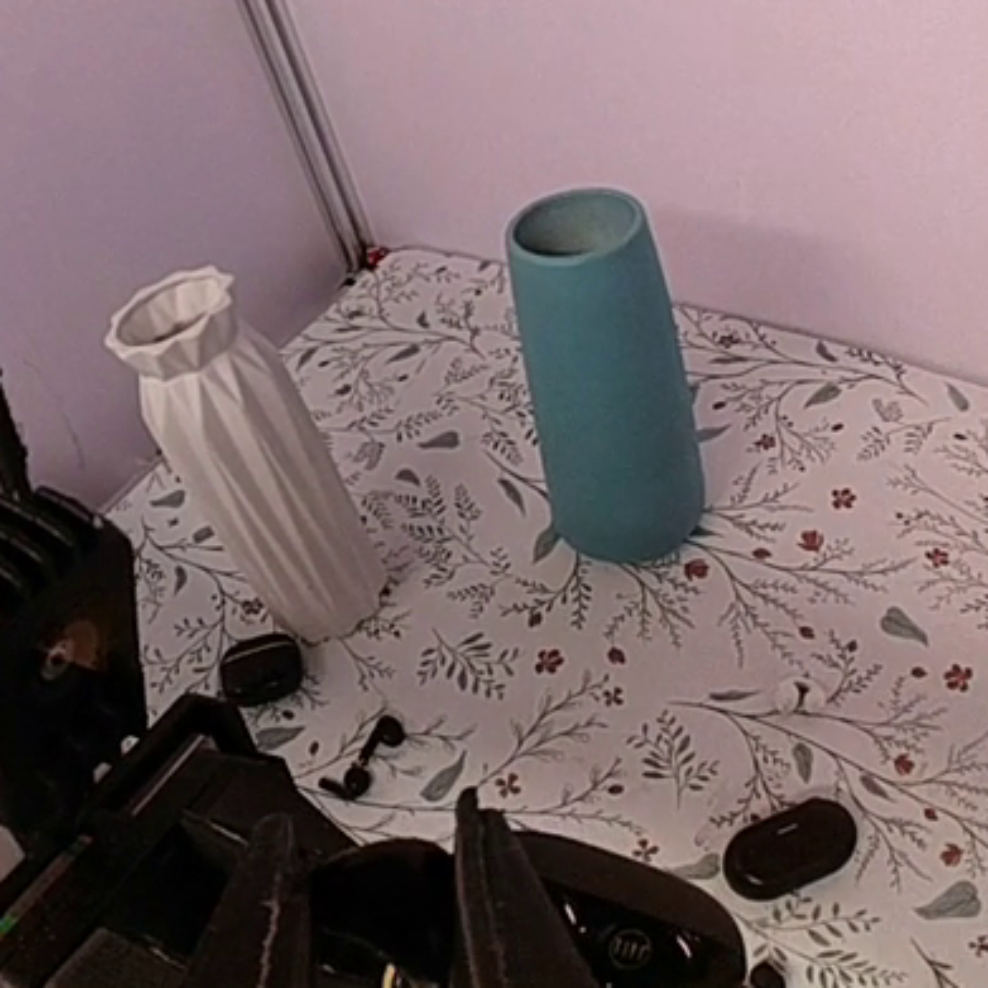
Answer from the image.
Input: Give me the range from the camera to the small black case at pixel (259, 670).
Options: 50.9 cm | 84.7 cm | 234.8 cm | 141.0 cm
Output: 50.9 cm
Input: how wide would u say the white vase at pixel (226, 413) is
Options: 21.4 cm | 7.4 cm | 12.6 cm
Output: 7.4 cm
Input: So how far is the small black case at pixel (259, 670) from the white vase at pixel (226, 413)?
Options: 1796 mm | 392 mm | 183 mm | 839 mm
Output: 183 mm
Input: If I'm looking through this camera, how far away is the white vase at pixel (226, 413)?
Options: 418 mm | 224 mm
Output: 418 mm
